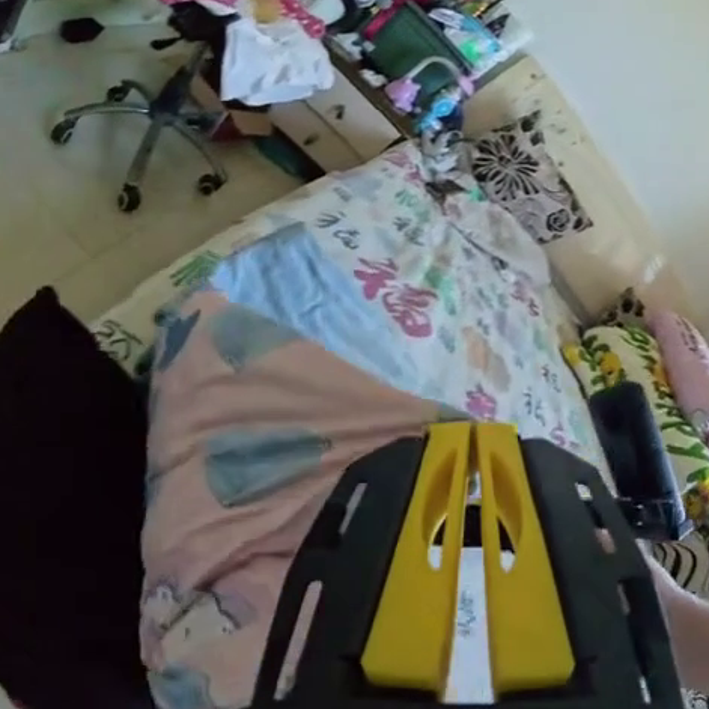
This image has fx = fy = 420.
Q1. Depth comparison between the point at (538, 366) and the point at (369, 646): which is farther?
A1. point at (538, 366)

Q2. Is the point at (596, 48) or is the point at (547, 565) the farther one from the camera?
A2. point at (596, 48)

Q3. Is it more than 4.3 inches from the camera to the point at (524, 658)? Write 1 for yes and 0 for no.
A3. 0

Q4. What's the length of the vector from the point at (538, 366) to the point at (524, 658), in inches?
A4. 44.0

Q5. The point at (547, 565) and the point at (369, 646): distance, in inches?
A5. 1.4

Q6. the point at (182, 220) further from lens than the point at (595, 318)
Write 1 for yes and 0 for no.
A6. 0

